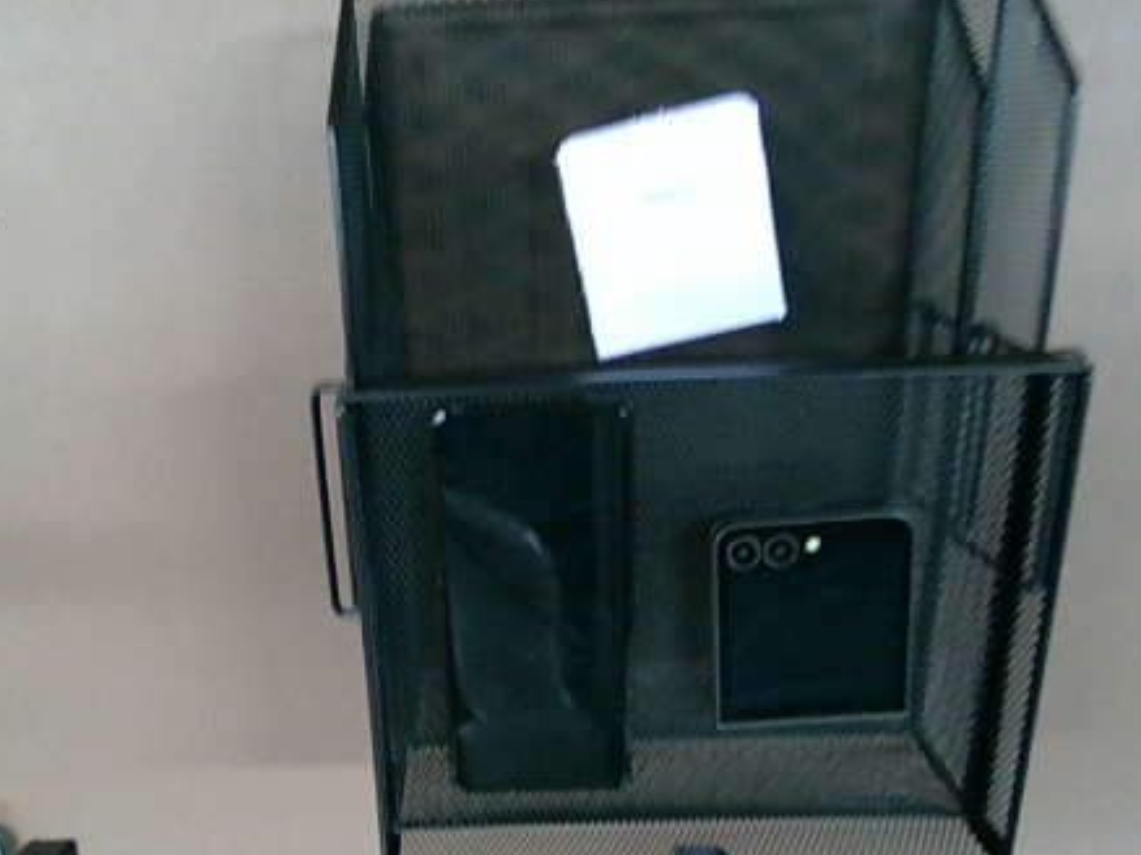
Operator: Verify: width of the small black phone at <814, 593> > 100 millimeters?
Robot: nope
